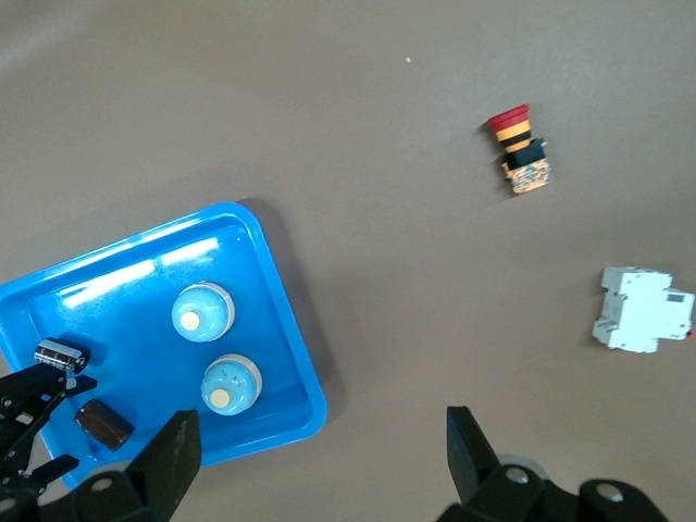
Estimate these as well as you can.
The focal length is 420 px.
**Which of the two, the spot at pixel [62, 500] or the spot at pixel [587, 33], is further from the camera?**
The spot at pixel [587, 33]

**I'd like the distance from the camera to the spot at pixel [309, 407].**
456 mm

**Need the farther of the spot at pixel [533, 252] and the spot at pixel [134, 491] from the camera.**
The spot at pixel [533, 252]

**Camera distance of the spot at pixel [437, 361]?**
455 mm

